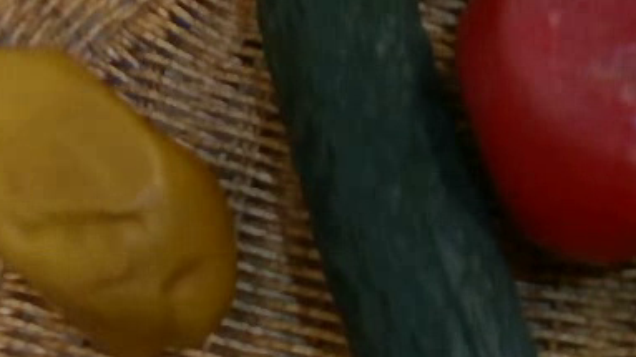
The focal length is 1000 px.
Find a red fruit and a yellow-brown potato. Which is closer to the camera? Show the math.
Red fruit: at (625, 80), depth ≈ 20.0 cm
Yellow-brown potato: at (83, 205), depth ≈ 22.6 cm
Compare the depths: 20.0 < 22.6
Answer: red fruit
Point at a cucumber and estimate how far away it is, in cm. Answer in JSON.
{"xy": [414, 286], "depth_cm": 21.9}
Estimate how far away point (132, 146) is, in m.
0.227
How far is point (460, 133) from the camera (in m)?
0.238
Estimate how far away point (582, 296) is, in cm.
25.0
